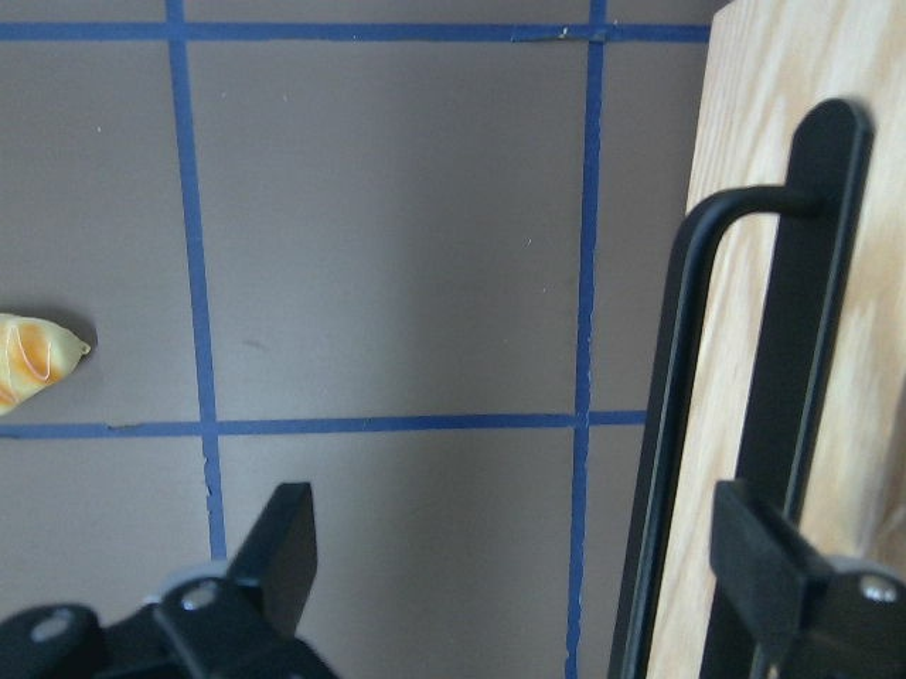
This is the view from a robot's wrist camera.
The handle at (x=794, y=352) has a depth from the camera of 7.2 inches.
Aligning the claw with the handle at (x=794, y=352) in the end effector's frame takes 3.1 inches right and 1.1 inches up.
